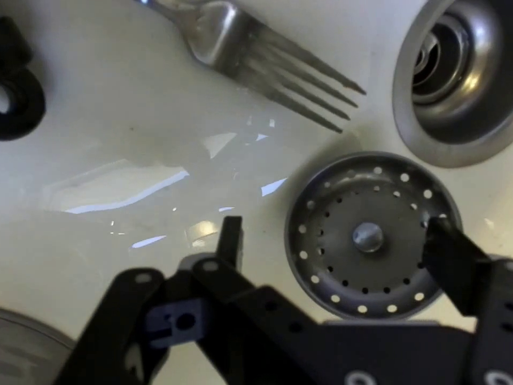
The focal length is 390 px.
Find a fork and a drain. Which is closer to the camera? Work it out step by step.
Fork: at (234, 44), depth: about 16.3 cm
Drain: at (370, 201), depth: about 20.0 cm
Depths: 16.3 < 20.0
Closer to the camera: fork
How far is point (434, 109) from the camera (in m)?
0.233
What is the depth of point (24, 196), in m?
0.168
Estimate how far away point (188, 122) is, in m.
0.175
